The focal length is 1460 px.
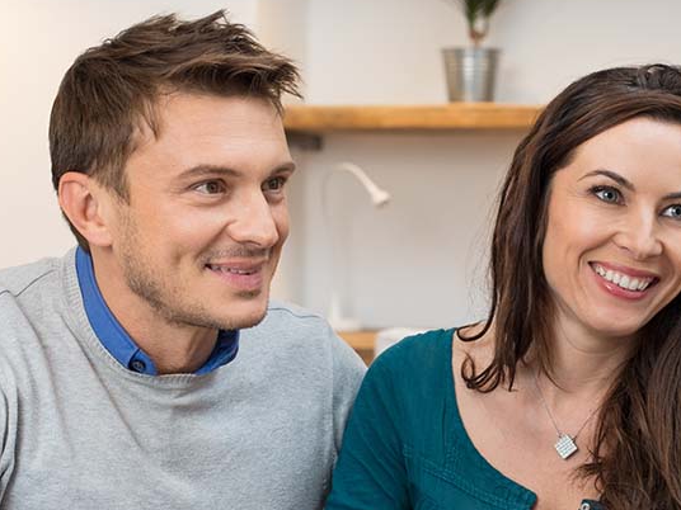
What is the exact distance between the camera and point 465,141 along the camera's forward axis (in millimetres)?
3700

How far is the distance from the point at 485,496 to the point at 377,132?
6.75 ft

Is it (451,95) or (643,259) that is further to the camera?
(451,95)

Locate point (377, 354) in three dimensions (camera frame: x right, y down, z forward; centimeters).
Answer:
(5, 14, 210)

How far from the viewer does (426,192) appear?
3716 mm

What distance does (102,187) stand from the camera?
1.75 m

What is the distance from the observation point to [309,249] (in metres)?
3.79

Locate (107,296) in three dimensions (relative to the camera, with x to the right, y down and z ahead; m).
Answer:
(-0.28, 0.05, 1.76)

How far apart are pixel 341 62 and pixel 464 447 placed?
6.79ft

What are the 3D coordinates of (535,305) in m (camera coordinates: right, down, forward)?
(0.25, 0.06, 1.88)

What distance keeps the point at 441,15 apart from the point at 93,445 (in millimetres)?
2238

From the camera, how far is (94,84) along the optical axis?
5.82ft

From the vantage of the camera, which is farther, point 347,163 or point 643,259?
point 347,163

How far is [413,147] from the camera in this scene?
3.72m

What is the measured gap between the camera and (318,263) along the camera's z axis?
12.4ft

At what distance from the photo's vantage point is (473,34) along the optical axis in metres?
3.52

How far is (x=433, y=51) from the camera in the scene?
369cm

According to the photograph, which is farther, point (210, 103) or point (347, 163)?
point (347, 163)

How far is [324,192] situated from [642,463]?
2.10m

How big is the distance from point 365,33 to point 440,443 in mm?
2066
